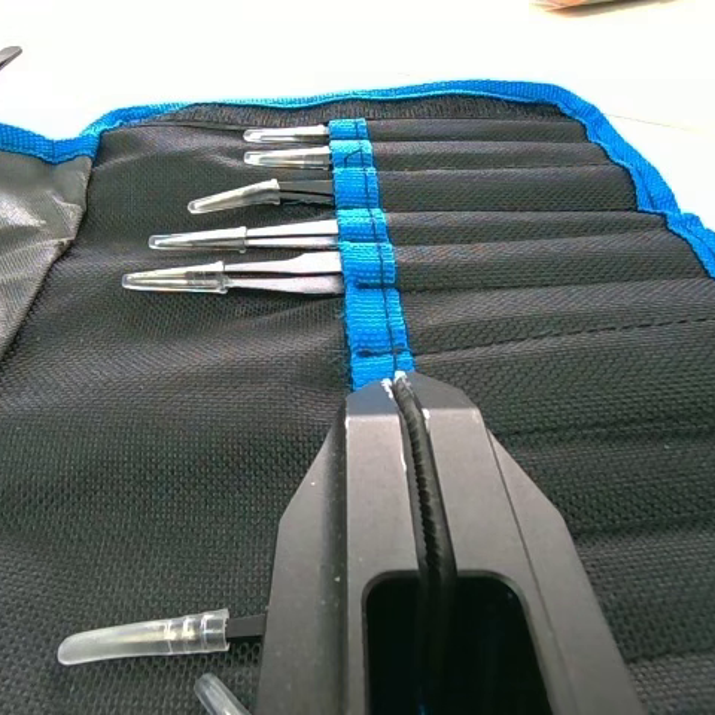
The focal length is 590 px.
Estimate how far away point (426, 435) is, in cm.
7.2
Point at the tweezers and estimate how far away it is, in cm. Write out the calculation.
Position in the image: (273, 192)
Opposite edges: (198, 199), (333, 190)
Size in the image = sqrt((333 - 198)^2 + (199 - 190)^2) = 135 px
Actual size ≈ 3.9 cm
Distance from the camera = focal length * actual size / size in the image = 590 * 3.9 / 135 = 17.0 cm
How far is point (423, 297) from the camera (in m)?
0.137
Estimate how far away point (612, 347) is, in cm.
12.1
